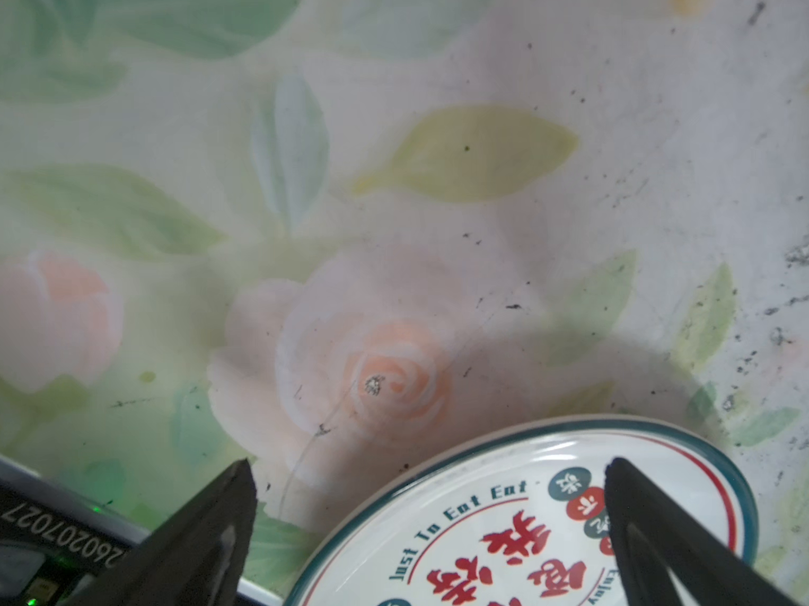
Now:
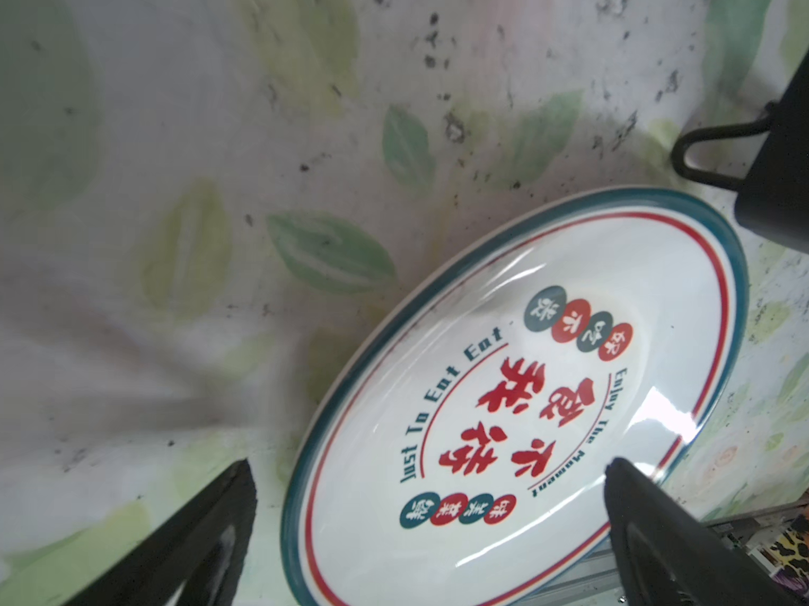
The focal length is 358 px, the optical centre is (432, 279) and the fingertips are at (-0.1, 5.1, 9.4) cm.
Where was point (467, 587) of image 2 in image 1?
out of view
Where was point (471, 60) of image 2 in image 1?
[758, 376]
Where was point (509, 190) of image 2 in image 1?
[733, 446]
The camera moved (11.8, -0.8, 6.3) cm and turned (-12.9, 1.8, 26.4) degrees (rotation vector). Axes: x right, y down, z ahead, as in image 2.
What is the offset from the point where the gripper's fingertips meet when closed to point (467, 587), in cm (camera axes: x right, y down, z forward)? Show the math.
In image 1: out of view, so can't triangulate
Depth by eye: about 18.8 cm
Right of the camera: about 1.8 cm
Down from the camera: about 15.2 cm
From the fingertips = (right, down, depth) - fingertips = (1.8, 15.2, 18.8) - (-0.1, 5.1, 9.4) = (1.9, 10.1, 9.4) cm
Between the fingers? no
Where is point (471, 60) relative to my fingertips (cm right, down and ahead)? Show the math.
In image 1: (758, 376)
Lens distortion: small
Without the rotation = (758, 376) rotated by (12.9, -1.8, -26.4) degrees = (733, 146)
Parallax in x = 733 - 471 = 262 px
Pixels from centre = 733 - 432 = 301 px
Depth = (focal length * move right - pixels from centre * move ahead) / parallax = (358 * 11.8 - 301 * 6.3) / 262 = (4224.4 - 1896.3) / 262 = 2328.1 / 262 = 8.9 cm
Right of the camera: about 1.0 cm
Down from the camera: about -5.1 cm
From the fingertips = (right, down, depth) - fingertips = (1.0, -5.1, 8.9) - (-0.1, 5.1, 9.4) = (1.1, -10.2, -0.5) cm
Between the fingers? no
